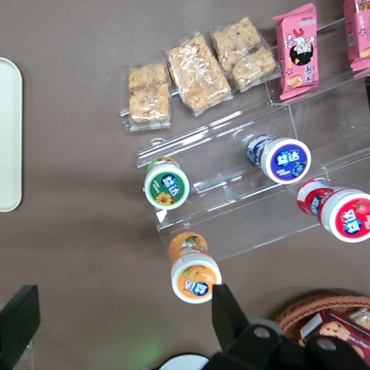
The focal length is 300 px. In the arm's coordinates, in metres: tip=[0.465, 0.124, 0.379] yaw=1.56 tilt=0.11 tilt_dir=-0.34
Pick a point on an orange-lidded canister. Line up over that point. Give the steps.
Orange-lidded canister: pixel (194, 273)
Spot straight below the gripper: (145, 189)
Offset right in the image ≈ 0.053 m
Offset up in the image ≈ -0.080 m
Image right, in the arm's axes = (cos(yaw), sin(yaw)) = (cos(1.56), sin(1.56)) = (0.011, 1.000)
Image up, in the arm's axes = (-sin(yaw), cos(yaw)) = (-1.000, 0.011)
Move = offset right × image right + offset up × image up = 0.053 × (0.011, 1.000) + (-0.080) × (-1.000, 0.011) = (0.081, 0.052) m
New position = tip + move = (0.465, 0.124) + (0.081, 0.052) = (0.546, 0.176) m
Distance to move = √(0.081² + 0.052²) = 0.096 m
Lined up before moving (within 0.02 m)? 0.096 ≥ 0.02, so no
